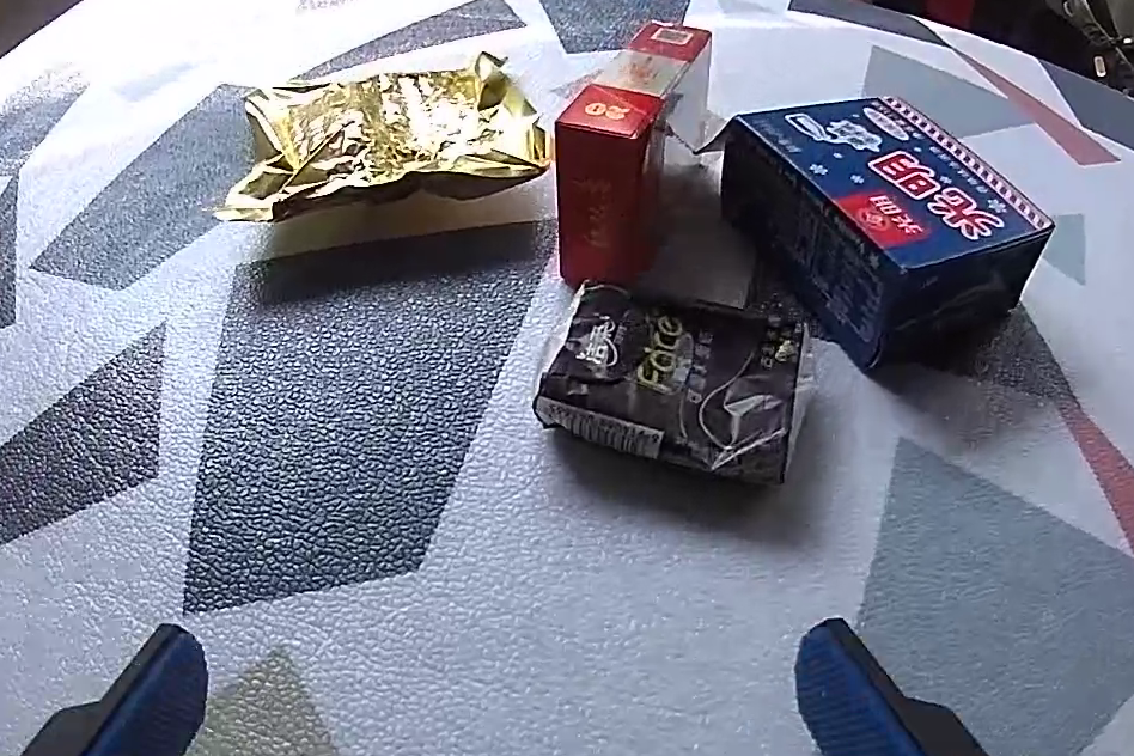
The gold foil wrapper at <400, 132> is fixed in place; which horizontal direction should the red box at <613, 127> be shifted to reach it?

left

Is the crushed black packet at <699, 386> narrower than 3.4 in or not? Return a boolean.

true

right or left: where does the gold foil wrapper at <400, 132> have to go to get to the crushed black packet at <699, 386>?

right

To bring the crushed black packet at <699, 386> over to the gold foil wrapper at <400, 132>, does the robot need to move it down or up in the image?

up

